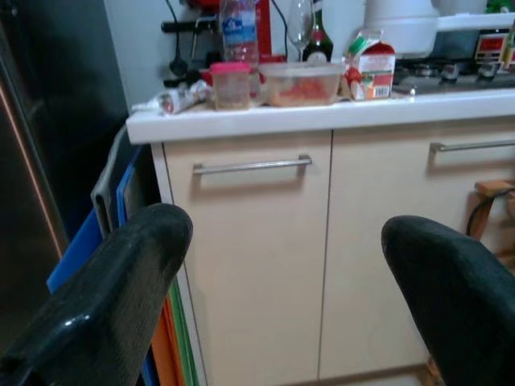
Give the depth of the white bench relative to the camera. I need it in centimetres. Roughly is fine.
53 cm
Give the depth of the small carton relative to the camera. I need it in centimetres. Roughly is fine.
54 cm
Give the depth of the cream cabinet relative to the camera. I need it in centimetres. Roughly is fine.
66 cm
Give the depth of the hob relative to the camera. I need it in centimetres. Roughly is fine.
60 cm
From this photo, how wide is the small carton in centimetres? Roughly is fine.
8 cm
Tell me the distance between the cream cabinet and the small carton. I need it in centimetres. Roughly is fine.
41 cm
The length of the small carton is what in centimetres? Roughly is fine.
11 cm
